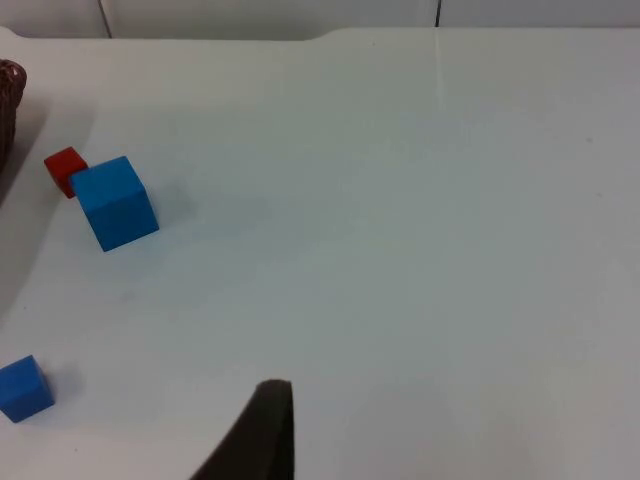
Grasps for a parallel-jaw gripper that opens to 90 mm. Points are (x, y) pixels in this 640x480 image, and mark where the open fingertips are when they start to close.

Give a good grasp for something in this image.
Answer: [[74, 224], [156, 193]]

